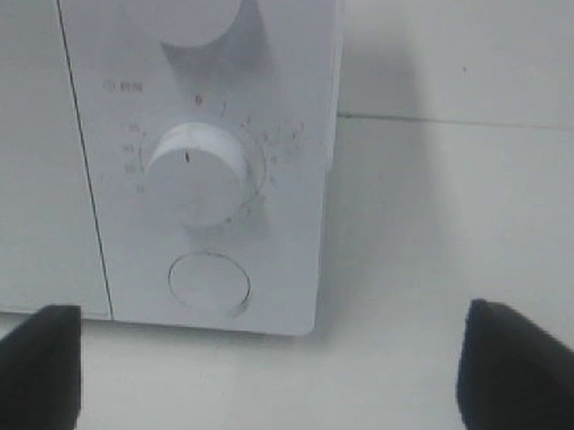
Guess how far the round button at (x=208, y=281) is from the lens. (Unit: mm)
286mm from the camera.

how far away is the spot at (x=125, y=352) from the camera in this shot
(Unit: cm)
It's roughly 31.4cm from the lens.

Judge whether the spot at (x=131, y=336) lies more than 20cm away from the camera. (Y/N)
Y

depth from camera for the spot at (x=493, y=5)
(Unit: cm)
Depth: 71.9cm.

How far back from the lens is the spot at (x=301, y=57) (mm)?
That's 221mm.

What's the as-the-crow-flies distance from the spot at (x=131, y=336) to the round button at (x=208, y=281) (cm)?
Estimated: 6.3cm.

